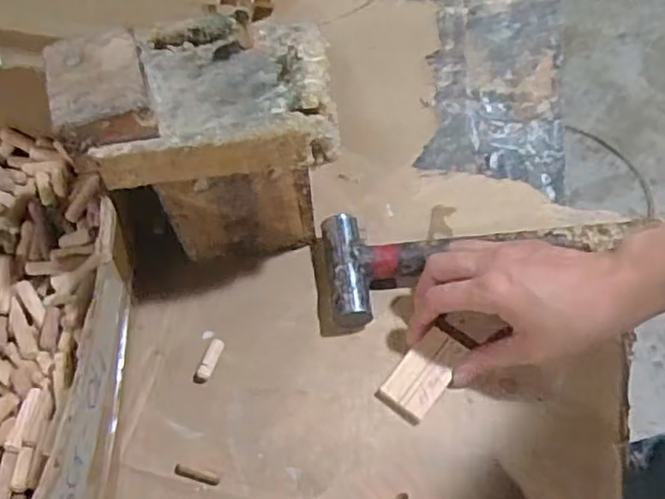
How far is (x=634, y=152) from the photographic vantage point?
5.272 ft

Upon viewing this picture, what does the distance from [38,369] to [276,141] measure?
22.0 cm

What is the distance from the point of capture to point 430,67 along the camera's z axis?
0.63m

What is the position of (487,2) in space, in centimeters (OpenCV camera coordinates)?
(15.7, -25.2, 66.7)

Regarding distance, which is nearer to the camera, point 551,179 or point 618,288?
point 618,288

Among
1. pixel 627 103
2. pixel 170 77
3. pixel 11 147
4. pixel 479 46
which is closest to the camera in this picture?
pixel 170 77

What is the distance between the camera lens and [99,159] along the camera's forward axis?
0.38 metres

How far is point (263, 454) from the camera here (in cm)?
44.8

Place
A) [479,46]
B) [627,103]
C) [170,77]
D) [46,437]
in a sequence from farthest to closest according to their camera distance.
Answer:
[627,103] → [479,46] → [170,77] → [46,437]

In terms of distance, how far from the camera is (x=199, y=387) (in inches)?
18.65

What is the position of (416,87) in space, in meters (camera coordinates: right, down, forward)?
(0.079, -0.152, 0.613)

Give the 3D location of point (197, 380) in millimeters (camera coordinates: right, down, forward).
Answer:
(-98, 95, 475)

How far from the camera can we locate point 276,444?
452 mm

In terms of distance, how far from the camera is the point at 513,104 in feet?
1.97

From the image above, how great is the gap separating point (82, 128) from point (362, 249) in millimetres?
217

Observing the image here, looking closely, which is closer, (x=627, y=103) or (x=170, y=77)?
(x=170, y=77)

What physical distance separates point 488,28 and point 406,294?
30.7cm

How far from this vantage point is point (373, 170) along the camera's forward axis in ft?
1.85

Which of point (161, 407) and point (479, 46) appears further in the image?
point (479, 46)

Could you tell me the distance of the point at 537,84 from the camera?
2.004ft

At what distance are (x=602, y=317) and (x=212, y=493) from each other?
0.910 ft

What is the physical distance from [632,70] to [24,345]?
174.5cm

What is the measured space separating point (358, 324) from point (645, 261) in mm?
201
